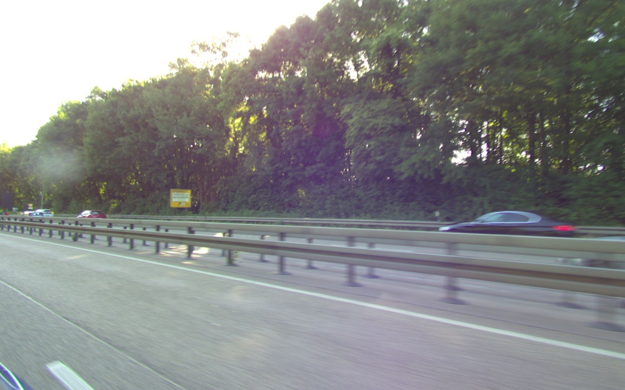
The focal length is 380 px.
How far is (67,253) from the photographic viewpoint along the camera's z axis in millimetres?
12909

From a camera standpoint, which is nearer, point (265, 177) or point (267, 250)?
point (267, 250)

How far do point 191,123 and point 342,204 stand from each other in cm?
1931

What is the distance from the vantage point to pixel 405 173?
22207 millimetres

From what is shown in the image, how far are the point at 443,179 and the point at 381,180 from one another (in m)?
6.65

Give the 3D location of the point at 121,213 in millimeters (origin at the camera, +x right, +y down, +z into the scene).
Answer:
(-28142, 2620, 57979)

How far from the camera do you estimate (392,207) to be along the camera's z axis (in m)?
25.9

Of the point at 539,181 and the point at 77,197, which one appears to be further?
the point at 77,197

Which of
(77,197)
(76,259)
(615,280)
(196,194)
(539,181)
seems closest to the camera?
(615,280)

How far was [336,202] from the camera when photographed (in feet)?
96.8

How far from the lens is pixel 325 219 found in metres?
30.0

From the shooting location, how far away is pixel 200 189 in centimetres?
4951

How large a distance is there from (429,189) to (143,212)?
43.2 meters

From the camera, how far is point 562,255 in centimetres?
628

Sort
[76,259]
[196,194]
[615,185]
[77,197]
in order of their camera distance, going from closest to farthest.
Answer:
[76,259]
[615,185]
[196,194]
[77,197]

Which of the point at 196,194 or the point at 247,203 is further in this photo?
the point at 196,194

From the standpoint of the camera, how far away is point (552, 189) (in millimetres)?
19769

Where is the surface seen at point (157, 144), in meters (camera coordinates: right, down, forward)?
(-17.11, -5.43, 43.26)

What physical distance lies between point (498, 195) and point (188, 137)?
29.2m

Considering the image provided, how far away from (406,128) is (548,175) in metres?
10.0

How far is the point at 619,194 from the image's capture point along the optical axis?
1714cm

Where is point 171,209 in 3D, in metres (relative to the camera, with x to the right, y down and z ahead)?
(-16.22, 1.61, 44.87)

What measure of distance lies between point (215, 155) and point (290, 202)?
1520 centimetres
